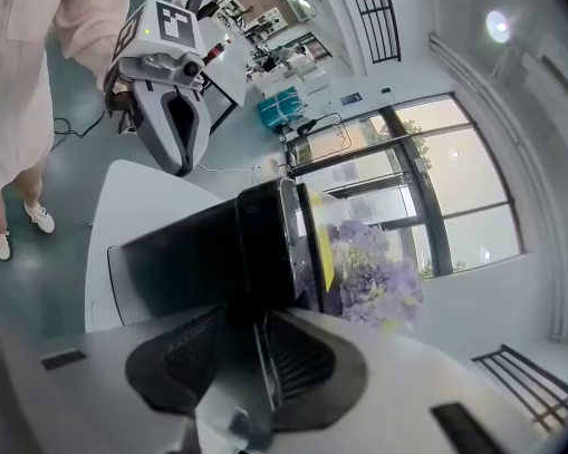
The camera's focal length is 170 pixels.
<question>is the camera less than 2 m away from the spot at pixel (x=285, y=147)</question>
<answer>Nope.</answer>
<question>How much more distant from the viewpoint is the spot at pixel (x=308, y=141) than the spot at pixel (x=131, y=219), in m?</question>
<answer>3.40 m.</answer>
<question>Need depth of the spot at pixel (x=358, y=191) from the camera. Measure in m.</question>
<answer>3.19 m.</answer>
